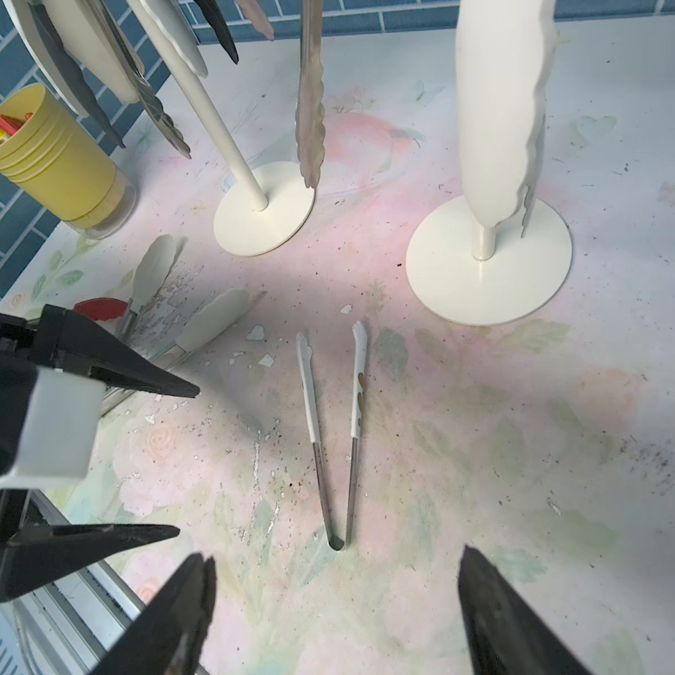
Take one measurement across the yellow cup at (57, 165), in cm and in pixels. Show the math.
Real size ≈ 10.5 cm
Edges: (34, 197), (84, 132)
Size in pixels = sqrt((84 - 34)^2 + (197 - 132)^2) = 82 px
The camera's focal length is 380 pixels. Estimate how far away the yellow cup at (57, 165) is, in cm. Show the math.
Depth = focal length * real size / size in pixels = 380 * 10.5 / 82 = 48.7 cm
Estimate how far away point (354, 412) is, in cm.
33.5
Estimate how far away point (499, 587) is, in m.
0.077
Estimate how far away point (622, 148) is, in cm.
34.9
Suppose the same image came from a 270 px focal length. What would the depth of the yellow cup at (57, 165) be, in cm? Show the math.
Depth = focal length * real size / size in pixels = 270 * 10.5 / 82 = 34.6 cm
